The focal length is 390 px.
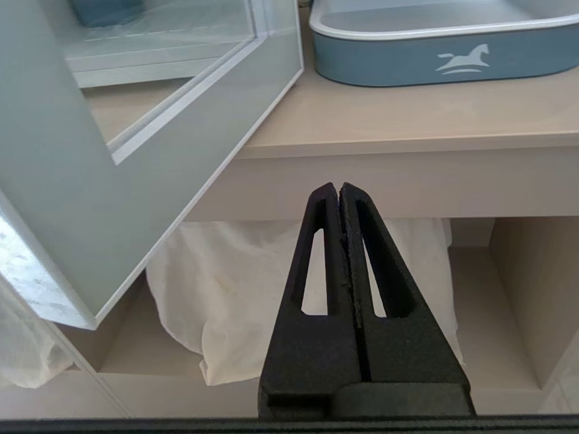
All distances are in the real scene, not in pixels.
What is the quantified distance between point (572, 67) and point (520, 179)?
173 millimetres

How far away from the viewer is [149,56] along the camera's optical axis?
459mm

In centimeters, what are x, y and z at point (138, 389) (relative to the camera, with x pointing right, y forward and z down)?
(-30.5, 80.2, 34.9)

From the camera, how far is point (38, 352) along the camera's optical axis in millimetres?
794

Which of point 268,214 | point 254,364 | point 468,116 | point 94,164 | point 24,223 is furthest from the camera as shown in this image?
point 254,364

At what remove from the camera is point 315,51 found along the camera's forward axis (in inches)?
19.02

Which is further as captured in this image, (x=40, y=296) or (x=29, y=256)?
(x=40, y=296)

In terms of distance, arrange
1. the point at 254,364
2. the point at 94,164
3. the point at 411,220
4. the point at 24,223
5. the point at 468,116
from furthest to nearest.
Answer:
1. the point at 254,364
2. the point at 411,220
3. the point at 468,116
4. the point at 94,164
5. the point at 24,223

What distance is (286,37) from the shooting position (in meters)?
0.44

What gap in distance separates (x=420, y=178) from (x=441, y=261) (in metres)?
0.30

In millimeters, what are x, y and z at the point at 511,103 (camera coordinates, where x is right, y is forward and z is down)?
(227, 389, -117)

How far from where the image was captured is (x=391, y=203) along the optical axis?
413 mm

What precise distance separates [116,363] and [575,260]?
0.83 metres

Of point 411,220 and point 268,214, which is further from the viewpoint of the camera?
point 411,220

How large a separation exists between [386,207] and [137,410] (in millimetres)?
752

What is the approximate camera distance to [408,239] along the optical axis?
57.6 cm

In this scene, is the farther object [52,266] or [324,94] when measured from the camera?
[324,94]

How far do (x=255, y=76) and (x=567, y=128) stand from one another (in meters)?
0.29

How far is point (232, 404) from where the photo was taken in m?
0.79

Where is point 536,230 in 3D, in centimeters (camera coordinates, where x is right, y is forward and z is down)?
(43.0, 66.1, 2.3)

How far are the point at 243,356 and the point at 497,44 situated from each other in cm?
61.9

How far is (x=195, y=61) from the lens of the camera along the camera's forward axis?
17.77 inches

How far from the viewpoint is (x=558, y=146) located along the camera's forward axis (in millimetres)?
350
